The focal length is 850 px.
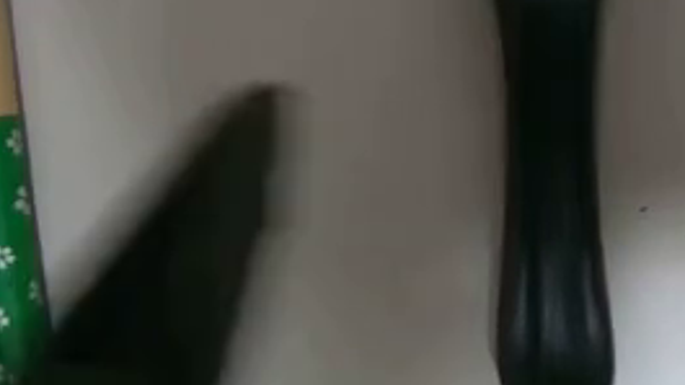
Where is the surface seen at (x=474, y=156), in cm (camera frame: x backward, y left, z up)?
(-17.8, -2.8, 0.8)

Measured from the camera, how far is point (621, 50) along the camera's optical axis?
0.537ft

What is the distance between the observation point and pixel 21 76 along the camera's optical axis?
193mm

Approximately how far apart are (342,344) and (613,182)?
6.9cm

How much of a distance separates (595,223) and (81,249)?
0.365 ft

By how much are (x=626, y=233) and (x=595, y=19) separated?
50mm

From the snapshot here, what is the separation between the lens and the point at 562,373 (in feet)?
0.527

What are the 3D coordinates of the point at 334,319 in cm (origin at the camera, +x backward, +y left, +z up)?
(-19.0, 0.1, -2.7)

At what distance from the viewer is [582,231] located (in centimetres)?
15.7

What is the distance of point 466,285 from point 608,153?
42mm

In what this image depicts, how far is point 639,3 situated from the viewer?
161 mm

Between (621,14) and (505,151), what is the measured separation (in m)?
0.037

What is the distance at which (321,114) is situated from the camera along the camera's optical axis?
0.601 ft

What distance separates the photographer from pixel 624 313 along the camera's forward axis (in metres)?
0.179

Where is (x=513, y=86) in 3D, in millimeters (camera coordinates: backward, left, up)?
(-154, -32, 20)

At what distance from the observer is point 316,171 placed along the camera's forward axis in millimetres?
184

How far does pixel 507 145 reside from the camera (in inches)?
6.26

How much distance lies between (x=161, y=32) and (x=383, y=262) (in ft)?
0.221
